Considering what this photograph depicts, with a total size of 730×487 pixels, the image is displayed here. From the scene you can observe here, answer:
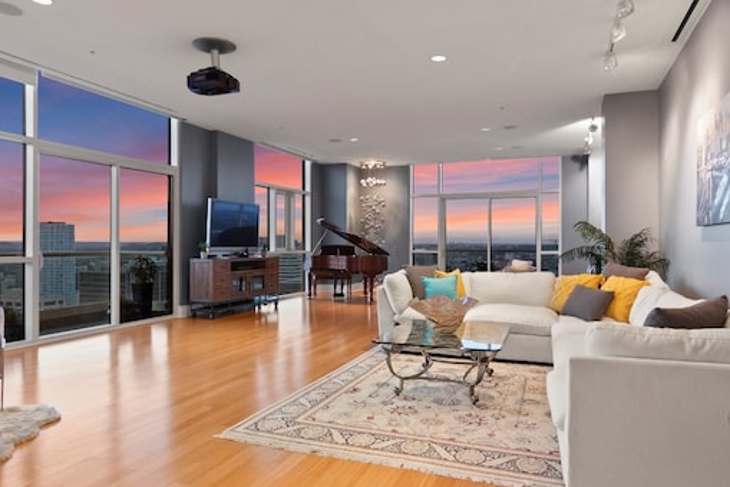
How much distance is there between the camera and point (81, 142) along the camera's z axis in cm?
631

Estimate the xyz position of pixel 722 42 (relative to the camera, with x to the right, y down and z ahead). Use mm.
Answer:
(2631, -1485, 3750)

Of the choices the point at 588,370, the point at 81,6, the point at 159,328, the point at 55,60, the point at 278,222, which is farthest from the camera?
the point at 278,222

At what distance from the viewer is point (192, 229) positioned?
794cm

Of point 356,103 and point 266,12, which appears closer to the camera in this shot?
point 266,12

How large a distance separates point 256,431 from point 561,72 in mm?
4764

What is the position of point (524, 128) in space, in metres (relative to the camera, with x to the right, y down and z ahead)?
(2.57, -1.86, 8.20)

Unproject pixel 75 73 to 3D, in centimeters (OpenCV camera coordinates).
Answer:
(-309, -181, 542)

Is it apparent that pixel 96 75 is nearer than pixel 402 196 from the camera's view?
Yes

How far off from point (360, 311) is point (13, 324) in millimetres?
4692

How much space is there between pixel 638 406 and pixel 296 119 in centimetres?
645

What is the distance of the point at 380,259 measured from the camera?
377 inches

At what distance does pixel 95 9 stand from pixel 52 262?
10.6 ft

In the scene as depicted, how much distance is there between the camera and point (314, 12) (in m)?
4.04

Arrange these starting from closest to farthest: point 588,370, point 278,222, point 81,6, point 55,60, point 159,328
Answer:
point 588,370, point 81,6, point 55,60, point 159,328, point 278,222

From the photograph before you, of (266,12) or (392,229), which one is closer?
(266,12)

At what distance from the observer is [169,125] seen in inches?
304

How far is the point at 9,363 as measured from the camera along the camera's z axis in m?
4.75

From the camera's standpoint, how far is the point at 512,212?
11623mm

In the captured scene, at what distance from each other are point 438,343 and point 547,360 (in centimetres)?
155

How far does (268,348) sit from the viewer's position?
5450 millimetres

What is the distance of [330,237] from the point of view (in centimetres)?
1148

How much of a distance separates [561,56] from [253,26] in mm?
2984
